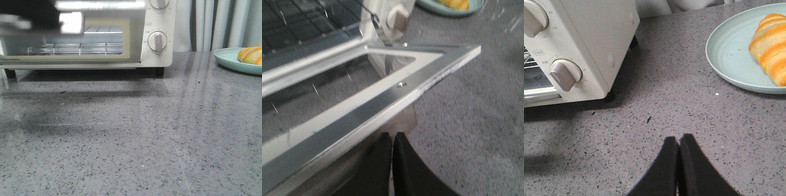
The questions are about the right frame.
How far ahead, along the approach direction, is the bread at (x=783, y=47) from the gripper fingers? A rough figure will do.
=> Estimated 21 cm.
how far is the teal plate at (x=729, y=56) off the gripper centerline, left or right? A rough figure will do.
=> Around 7 cm right.
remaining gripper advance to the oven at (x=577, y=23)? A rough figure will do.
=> Around 21 cm to go.
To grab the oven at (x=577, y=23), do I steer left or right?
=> Going by the photo, left.
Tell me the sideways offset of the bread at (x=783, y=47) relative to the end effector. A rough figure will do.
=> It comes to 12 cm right.
